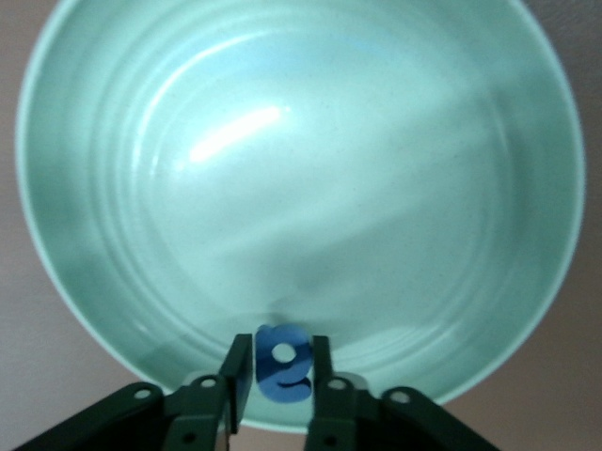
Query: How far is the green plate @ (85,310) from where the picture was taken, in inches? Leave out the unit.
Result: 6.2
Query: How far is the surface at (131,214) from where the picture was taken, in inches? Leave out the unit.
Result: 6.3
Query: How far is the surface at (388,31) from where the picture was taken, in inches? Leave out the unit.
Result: 4.8
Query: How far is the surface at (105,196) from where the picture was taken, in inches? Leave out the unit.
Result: 6.1
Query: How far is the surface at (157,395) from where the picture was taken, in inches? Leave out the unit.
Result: 4.3
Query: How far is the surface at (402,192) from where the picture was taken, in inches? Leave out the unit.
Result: 5.7
